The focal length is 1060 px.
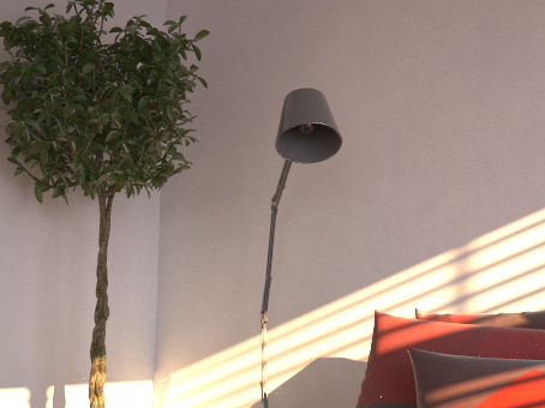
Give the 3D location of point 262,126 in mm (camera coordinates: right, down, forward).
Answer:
(-36, -290, 4099)

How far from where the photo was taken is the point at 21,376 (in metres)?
3.97

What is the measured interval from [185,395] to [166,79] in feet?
4.44

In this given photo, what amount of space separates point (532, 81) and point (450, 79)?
307 mm

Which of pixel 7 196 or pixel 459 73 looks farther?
pixel 7 196

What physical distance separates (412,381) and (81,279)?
1840 mm

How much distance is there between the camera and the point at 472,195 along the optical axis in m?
3.42

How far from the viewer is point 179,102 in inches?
157

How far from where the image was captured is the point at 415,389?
2691 mm

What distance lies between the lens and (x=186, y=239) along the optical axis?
4.35 metres

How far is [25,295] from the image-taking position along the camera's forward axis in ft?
13.1

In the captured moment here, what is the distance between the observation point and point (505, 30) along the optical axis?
3.39 metres

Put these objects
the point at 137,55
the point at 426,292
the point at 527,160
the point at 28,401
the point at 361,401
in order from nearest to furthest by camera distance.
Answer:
1. the point at 361,401
2. the point at 527,160
3. the point at 426,292
4. the point at 137,55
5. the point at 28,401

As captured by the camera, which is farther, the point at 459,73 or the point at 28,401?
the point at 28,401

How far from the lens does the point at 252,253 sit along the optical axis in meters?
4.08

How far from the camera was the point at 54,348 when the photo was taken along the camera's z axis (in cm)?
408

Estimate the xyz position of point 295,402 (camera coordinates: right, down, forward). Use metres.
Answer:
(0.08, 0.73, 3.87)

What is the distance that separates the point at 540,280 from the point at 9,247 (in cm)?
193

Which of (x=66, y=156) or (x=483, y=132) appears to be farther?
(x=66, y=156)

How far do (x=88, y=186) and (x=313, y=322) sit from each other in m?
0.92

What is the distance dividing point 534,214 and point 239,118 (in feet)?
4.49

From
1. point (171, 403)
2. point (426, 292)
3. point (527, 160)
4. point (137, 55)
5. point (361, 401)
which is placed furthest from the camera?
point (171, 403)

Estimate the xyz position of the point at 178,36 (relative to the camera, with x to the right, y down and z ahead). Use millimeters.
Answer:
(-321, -571, 3784)
